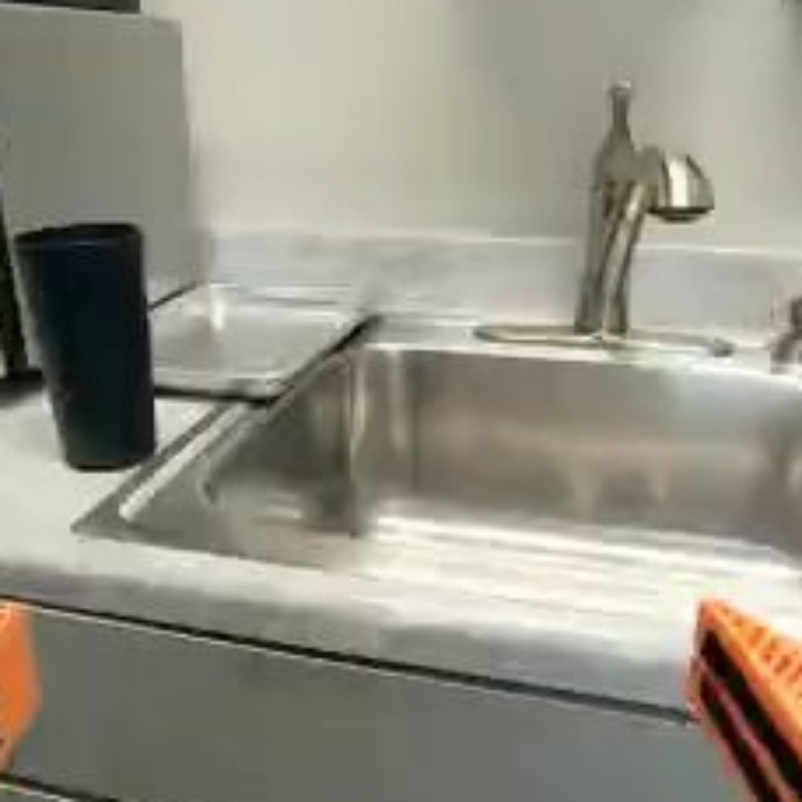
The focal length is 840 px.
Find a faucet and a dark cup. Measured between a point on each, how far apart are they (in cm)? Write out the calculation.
Faucet: pixel (684, 183), depth ≈ 62.4 cm
Dark cup: pixel (85, 295), depth ≈ 55.6 cm
Gap across the image ≈ 43.7 cm
Depth gap = 62.4 − 55.6 = 6.8 cm
Distance = √(gap across the image² + depth gap²) = √(43.7² + 6.8²) = 44.2 cm
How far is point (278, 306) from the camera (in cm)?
102.4
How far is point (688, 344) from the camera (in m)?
0.857
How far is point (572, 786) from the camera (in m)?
0.458
